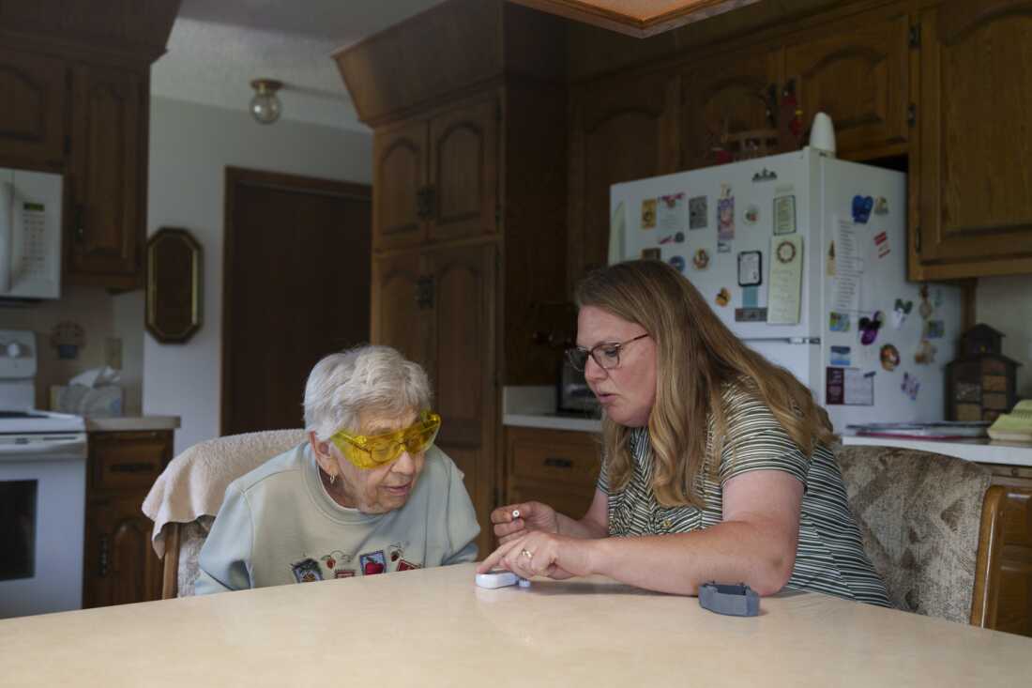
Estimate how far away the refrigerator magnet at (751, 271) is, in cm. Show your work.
Edges: (749, 250), (749, 287)
Physical span ≈ 10.9 cm
Span in the image = 287 - 250 = 37 px
Focal length ≈ 1010 px
Distance = focal length · physical span / span in the image = 1010 · 10.9 / 37 = 297.5 cm
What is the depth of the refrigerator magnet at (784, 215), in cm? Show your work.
Edges: (784, 195), (784, 234)
Physical span ≈ 11.4 cm
Span in the image = 234 - 195 = 39 px
Distance = focal length · physical span / span in the image = 1010 · 11.4 / 39 = 295.2 cm
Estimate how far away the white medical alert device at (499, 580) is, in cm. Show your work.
Edges: (475, 583), (529, 581)
Physical span ≈ 7.1 cm
Span in the image = √((529 - 475)² + (583 - 581)²) = 54 px
Distance = focal length · physical span / span in the image = 1010 · 7.1 / 54 = 132.8 cm
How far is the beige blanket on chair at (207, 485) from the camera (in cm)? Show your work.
Edges: (156, 553), (301, 428)
Physical span ≈ 32.6 cm
Span in the image = √((301 - 156)² + (553 - 428)²) = 191 px
Distance = focal length · physical span / span in the image = 1010 · 32.6 / 191 = 172.4 cm
